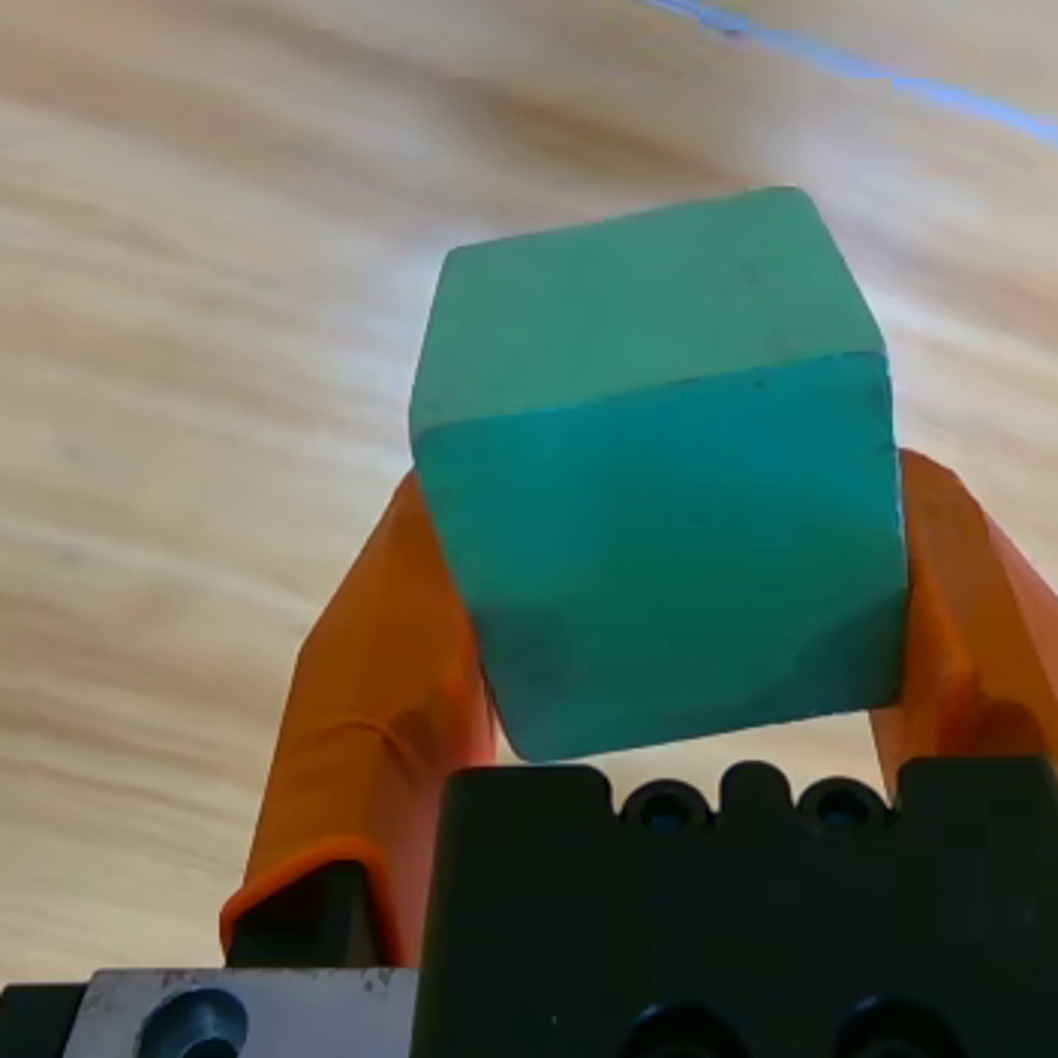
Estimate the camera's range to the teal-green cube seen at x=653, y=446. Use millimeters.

105 mm

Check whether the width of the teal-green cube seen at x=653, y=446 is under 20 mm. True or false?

false

